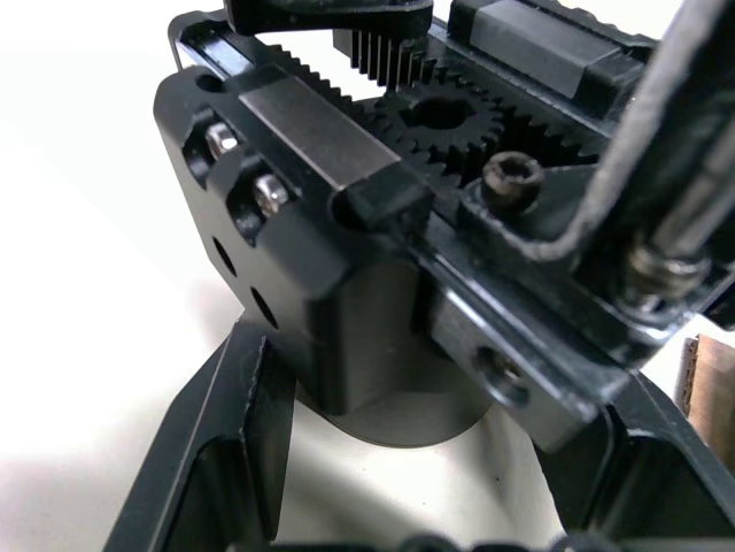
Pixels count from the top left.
**Between point (635, 518) and point (699, 378), what's closest to the camera?**
Should be point (635, 518).

**How long would a straight line from point (230, 457) to point (504, 99) be?**
approx 6.1 cm

**How long would a straight line from point (635, 518) to point (699, 378) be?**
Close to 5.9 cm.

**Say the depth of point (230, 457).**
Point (230, 457) sits about 6.0 cm away.

**How far off is point (225, 422) from whoever took this picture?**
Somewhere near 6.0 cm.

**Find the depth of point (82, 230).**
Estimated at 12.1 cm.

**Out of point (504, 99) and point (339, 498), which one is the farther away?**
Point (339, 498) is more distant.

